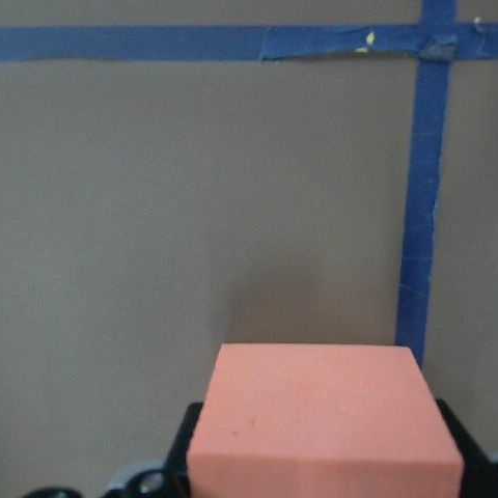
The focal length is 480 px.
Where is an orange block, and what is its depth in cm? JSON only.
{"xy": [303, 420], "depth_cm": 11.2}
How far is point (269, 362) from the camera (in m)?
0.139
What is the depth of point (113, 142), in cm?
14.8
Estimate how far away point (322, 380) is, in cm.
13.0
